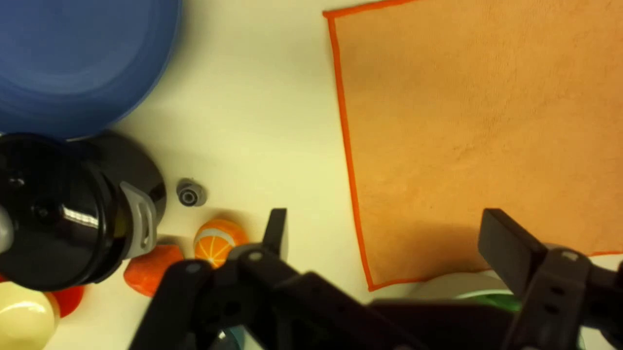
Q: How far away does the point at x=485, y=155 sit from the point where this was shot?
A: 33.7 centimetres
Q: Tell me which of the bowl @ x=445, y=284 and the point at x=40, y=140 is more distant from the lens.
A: the bowl @ x=445, y=284
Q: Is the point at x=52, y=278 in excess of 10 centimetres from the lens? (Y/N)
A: Y
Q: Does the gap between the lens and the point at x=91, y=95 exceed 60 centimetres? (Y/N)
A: N
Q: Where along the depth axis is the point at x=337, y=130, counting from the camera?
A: 33.3 centimetres
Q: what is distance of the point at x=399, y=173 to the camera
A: 34.3 centimetres
